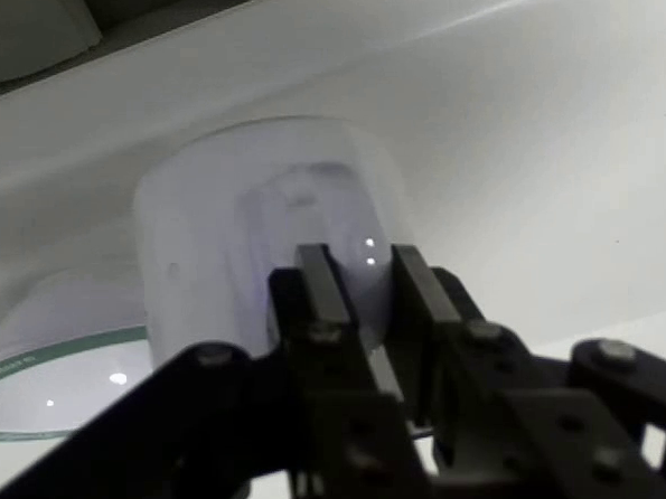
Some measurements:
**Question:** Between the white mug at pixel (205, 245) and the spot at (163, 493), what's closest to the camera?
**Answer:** I'd say the spot at (163, 493).

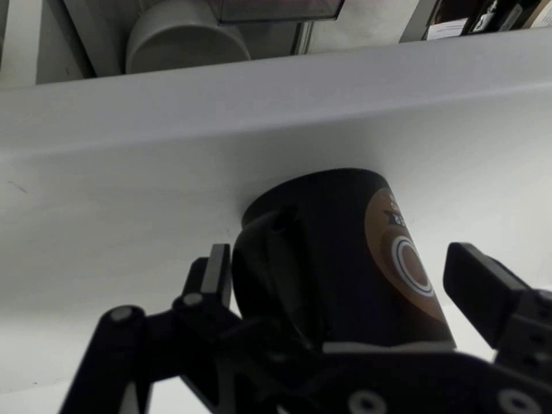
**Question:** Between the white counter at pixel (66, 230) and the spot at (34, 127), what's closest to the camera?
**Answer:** I'd say the spot at (34, 127).

